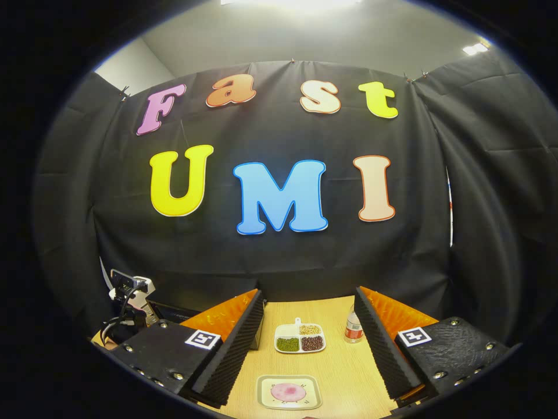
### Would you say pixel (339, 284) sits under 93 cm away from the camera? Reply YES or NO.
YES

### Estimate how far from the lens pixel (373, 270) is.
About 0.679 m

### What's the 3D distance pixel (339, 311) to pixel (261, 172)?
About 0.671 m

